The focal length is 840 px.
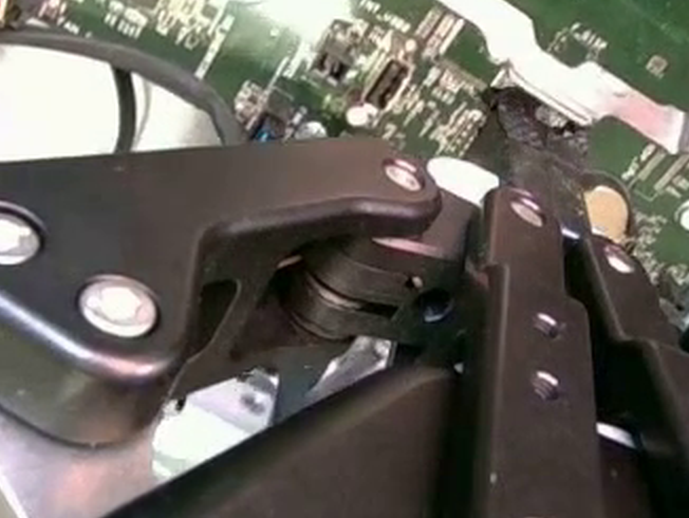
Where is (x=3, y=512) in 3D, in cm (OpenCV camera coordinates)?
(-2.6, 2.0, 6.9)

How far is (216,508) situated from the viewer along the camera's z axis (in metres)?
0.06

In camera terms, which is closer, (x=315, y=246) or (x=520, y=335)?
(x=520, y=335)

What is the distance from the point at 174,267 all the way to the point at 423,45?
0.13 metres

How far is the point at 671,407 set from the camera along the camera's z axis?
8.8cm

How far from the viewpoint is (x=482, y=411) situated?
0.247 feet

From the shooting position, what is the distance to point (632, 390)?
3.77 inches

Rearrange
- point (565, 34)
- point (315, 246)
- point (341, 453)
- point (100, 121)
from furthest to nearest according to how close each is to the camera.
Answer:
point (100, 121)
point (565, 34)
point (315, 246)
point (341, 453)

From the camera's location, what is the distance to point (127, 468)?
0.07 metres

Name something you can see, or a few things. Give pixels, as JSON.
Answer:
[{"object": "cover", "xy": [605, 94]}]

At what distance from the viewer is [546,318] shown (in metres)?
0.09

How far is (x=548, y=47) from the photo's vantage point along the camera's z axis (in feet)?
0.63

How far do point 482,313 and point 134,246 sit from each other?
37mm

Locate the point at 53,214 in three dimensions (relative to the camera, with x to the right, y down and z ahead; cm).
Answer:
(-2.6, -0.4, 8.0)

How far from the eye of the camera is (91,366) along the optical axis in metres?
0.07

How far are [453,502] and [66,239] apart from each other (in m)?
0.04

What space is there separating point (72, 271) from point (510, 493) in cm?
4.1

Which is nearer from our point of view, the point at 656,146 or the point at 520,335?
the point at 520,335
